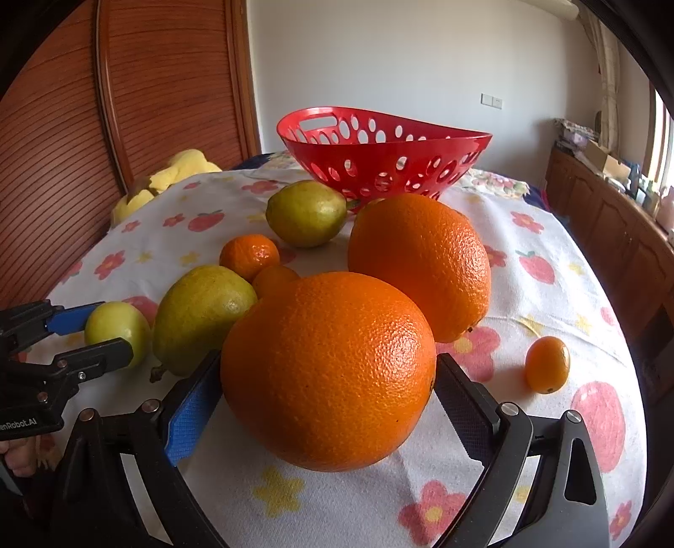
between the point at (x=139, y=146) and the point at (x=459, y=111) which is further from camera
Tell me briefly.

The point at (x=459, y=111).

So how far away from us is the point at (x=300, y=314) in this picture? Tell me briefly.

Roughly 7.9 cm from the viewpoint.

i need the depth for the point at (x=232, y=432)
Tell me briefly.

Close to 11.4 cm.

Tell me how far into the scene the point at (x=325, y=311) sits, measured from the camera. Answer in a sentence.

The point at (x=325, y=311) sits about 7.8 cm away.

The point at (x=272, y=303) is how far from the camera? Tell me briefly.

Approximately 8.7 cm.

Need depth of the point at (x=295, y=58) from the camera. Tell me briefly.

150.6 cm, roughly.

